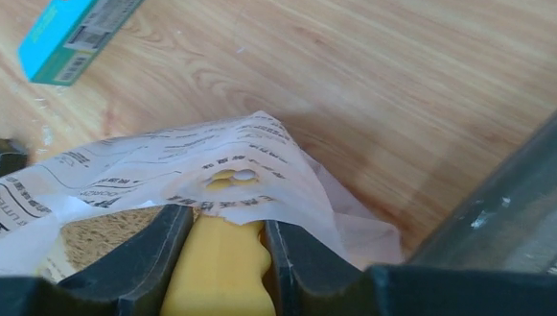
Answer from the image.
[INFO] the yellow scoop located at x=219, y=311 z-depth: 0.075 metres
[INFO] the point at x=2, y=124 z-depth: 0.469 metres
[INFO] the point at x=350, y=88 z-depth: 0.293 metres
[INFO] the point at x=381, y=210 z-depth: 0.291 metres
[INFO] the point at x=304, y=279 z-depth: 0.075 metres
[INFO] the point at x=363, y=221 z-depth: 0.270 metres
